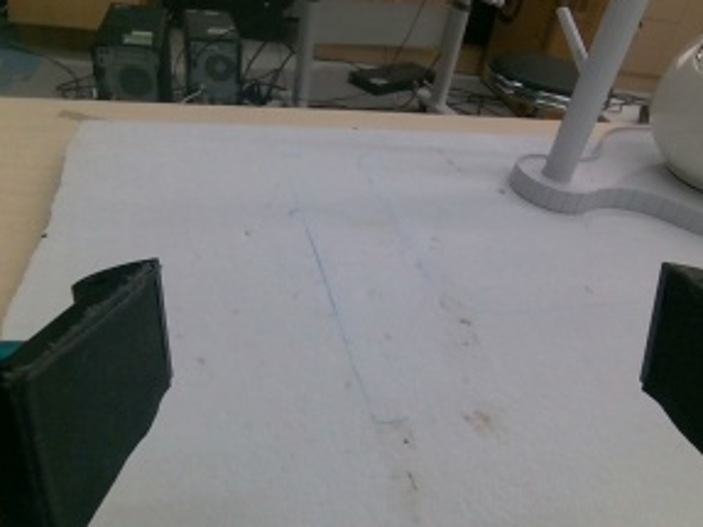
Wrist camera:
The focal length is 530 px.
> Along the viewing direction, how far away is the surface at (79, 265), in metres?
The depth is 0.241 metres.
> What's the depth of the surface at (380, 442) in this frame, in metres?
Approximately 0.191 metres.
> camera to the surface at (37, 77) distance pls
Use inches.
That's 76.6 inches.
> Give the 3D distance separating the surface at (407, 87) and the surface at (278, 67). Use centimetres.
Just about 55.7 centimetres.
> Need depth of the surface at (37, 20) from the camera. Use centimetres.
Close to 210.4 centimetres.
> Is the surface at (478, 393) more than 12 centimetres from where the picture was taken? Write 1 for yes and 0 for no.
1
